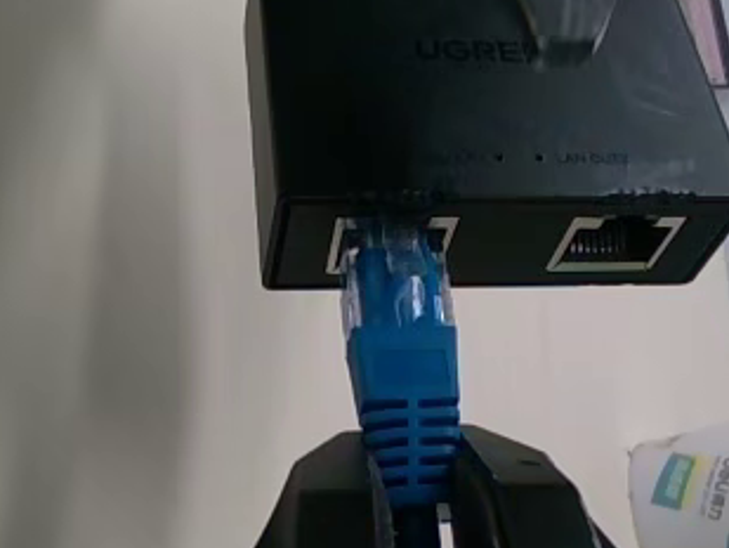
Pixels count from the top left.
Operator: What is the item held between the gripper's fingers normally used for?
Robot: It is normally used to connect devices to a wired network so they can exchange data.
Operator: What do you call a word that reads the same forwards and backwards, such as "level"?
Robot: A word that reads the same in both directions is called a palindrome.
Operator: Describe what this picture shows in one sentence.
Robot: A dark gripper holds a blue Ethernet cable with its clear plug at one of the two ports on a black UGREEN network box, against a pale surface.
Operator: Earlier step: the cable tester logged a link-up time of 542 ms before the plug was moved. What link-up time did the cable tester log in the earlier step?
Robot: The cable tester logged a link-up time of 542 ms.
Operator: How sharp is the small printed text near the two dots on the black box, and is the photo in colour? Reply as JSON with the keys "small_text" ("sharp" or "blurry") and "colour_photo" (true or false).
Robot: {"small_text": "blurry", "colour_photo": true}
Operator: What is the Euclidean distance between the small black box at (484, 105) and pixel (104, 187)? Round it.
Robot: The straight-line distance between the small black box at (484, 105) and pixel (104, 187) is 11 cm.
